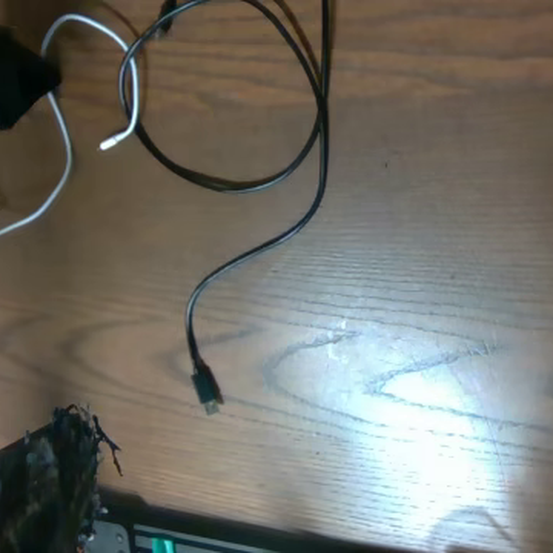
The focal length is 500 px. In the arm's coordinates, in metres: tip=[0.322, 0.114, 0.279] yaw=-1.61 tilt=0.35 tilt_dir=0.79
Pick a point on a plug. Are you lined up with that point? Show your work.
Plug: at (205, 383)
Where the gripper would land: (434, 249)
Error right in the image ≈ -0.196 m
Error up in the image ≈ -0.130 m
Image right, in the arm's axes = (cos(yaw), sin(yaw)) = (cos(-1.61), sin(-1.61)) = (-0.039, -0.999)
Image up, in the arm's axes = (-sin(yaw), cos(yaw)) = (0.999, -0.039)
Move = error right × image right + error up × image up = -0.196 × (-0.039, -0.999) + (-0.130) × (0.999, -0.039) = (-0.122, 0.201) m
New position = tip + move = (0.322, 0.114) + (-0.122, 0.201) = (0.200, 0.315) m
Length of the move = √((-0.122)² + 0.201²) = 0.235 m
Lined up (within 0.02 m)? 0.235 ≥ 0.02, so no
